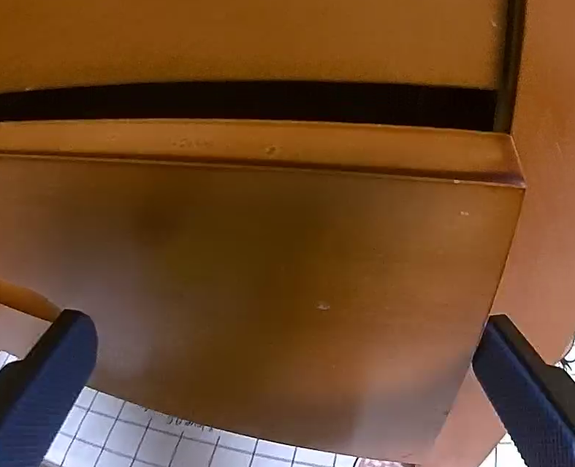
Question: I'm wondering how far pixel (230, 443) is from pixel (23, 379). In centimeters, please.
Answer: Around 26.1 centimeters.

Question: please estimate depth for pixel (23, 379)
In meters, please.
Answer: Pixel (23, 379) sits about 0.078 meters away.

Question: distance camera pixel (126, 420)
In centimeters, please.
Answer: I'd estimate 32.2 centimeters.

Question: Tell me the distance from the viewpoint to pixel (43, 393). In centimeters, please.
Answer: The camera is 8.2 centimeters from pixel (43, 393).

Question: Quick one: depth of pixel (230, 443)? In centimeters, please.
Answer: Estimated at 30.6 centimeters.

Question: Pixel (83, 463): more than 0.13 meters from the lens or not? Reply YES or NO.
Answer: YES

